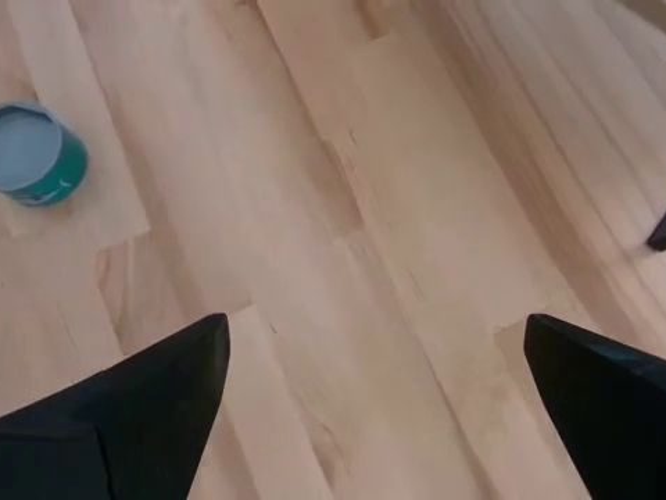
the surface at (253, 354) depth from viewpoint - 296 mm
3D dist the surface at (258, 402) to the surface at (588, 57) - 365 mm
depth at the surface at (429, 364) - 296 mm
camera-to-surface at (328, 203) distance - 324 mm
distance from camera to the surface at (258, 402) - 289 mm
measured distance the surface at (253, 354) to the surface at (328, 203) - 117 mm
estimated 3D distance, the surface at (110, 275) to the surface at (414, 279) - 210 mm
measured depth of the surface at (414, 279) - 310 mm
